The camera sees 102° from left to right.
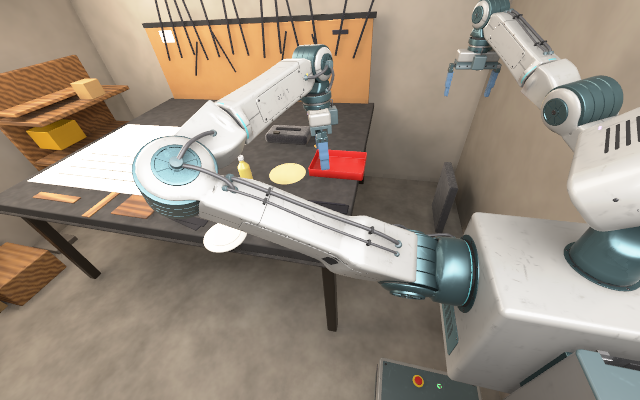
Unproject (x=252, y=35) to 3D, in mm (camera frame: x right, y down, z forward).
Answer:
(-541, -1318, 2075)

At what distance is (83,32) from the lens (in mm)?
2468

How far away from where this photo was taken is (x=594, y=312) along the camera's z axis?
12.22 inches

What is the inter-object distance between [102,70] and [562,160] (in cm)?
379.0

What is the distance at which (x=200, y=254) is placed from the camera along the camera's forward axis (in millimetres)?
2141

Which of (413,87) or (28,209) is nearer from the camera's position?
(28,209)

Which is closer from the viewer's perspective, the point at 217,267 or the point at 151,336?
the point at 151,336

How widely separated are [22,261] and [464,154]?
11.866 feet

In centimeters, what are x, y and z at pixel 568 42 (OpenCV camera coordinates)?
(104.8, -66.4, 109.2)

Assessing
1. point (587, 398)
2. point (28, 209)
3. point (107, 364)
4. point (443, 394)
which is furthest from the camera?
point (107, 364)

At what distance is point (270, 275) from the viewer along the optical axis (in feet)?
6.387

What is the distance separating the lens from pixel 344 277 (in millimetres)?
1895

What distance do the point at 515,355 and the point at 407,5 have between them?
216.6 centimetres

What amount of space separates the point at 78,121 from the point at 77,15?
103.5 centimetres

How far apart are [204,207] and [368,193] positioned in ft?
7.687

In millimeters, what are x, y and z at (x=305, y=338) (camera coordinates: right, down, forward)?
(-89, 851, 1591)

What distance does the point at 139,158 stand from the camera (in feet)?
1.044

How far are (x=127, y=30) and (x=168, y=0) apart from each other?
584mm

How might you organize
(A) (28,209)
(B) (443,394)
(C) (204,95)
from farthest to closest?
(C) (204,95) → (A) (28,209) → (B) (443,394)

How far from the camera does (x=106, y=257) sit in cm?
217.9

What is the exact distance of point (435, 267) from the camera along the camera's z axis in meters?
0.430

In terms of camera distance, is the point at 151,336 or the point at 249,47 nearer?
the point at 151,336

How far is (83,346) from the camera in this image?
1638 millimetres
